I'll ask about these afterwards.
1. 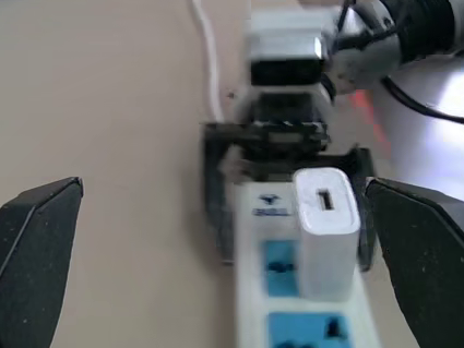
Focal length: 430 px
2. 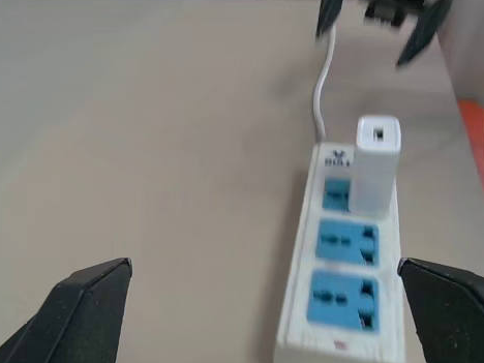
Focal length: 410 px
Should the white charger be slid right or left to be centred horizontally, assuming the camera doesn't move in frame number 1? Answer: left
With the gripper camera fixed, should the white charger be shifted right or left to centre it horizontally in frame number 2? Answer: left
